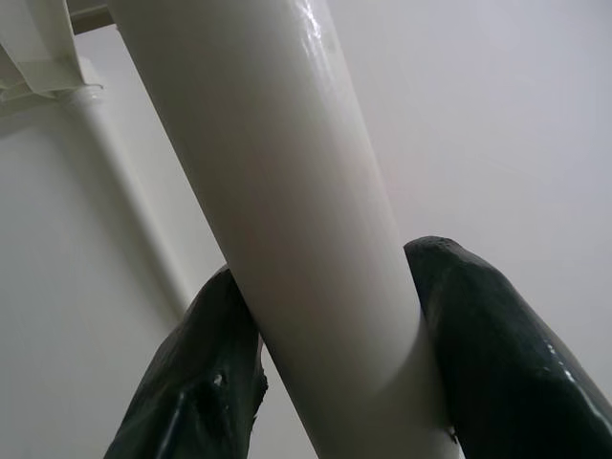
The white tube @ (286, 191) appears at a camera distance of 59 millimeters.
Taking depth into account, the white tube @ (286, 191) and pixel (412, 443) are 50 millimeters apart.
The camera sees pixel (377, 186) at a depth of 67 millimeters.
The estimated depth of pixel (332, 429) from the camera is 73 millimeters.
The distance between the lens and pixel (197, 157) is 62 millimeters.
As the crow flies, pixel (197, 157) to pixel (290, 338) is 35 millimeters.
Judging by eye, pixel (412, 443) is 69 millimeters from the camera.
